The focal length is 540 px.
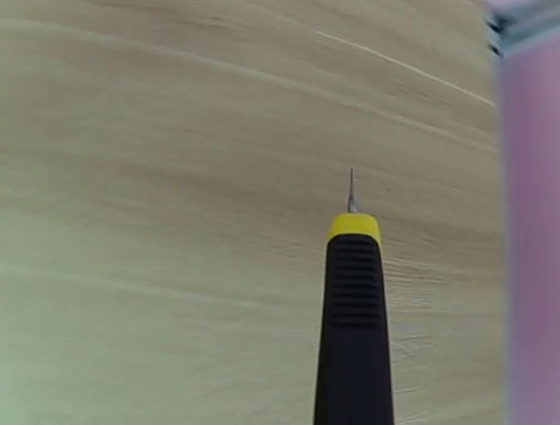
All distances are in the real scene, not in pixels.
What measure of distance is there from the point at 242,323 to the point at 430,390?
15.4 centimetres

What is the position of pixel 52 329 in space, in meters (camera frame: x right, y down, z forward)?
(-0.109, 0.053, 0.229)

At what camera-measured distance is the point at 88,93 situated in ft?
0.850

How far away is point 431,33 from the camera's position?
1.379 ft

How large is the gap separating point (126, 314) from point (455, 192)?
0.267 metres

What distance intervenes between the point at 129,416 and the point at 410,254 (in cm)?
21.7

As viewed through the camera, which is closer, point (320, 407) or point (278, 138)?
point (320, 407)

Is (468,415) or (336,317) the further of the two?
(468,415)

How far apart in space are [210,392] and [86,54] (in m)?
0.190

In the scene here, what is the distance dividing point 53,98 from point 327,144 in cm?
17.2

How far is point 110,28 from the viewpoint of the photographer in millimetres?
270

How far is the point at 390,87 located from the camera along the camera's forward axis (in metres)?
0.379

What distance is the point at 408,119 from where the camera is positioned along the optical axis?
382mm

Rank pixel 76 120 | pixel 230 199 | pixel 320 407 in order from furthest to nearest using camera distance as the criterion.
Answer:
1. pixel 230 199
2. pixel 76 120
3. pixel 320 407

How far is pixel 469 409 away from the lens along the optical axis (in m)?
0.365

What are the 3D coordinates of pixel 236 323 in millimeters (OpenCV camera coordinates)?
(-24, 59, 281)

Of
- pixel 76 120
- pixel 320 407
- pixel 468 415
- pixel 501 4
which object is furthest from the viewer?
pixel 501 4

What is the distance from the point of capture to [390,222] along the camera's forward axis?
35.3cm

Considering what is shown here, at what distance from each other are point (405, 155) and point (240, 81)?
13.6 cm

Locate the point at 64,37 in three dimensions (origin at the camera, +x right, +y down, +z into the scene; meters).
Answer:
(-0.118, -0.094, 0.255)

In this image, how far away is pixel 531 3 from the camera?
489mm

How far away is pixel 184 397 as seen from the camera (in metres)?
0.257

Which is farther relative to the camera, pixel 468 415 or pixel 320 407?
pixel 468 415
